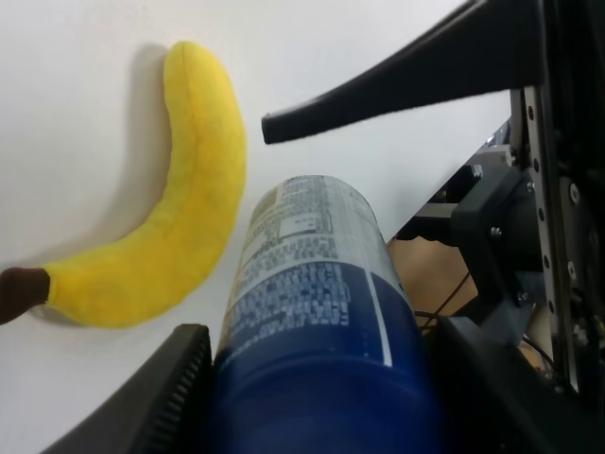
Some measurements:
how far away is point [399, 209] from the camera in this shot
approximately 0.508 m
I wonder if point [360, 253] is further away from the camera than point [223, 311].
no
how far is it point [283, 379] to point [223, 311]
approximately 0.307 m
